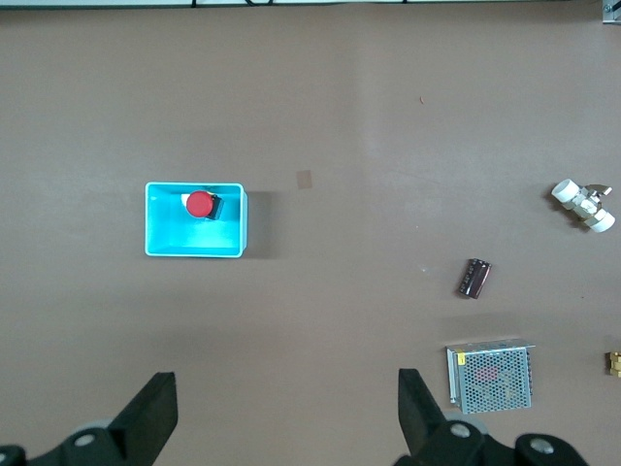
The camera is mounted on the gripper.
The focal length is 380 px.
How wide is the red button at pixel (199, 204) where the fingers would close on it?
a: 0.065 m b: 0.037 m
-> b
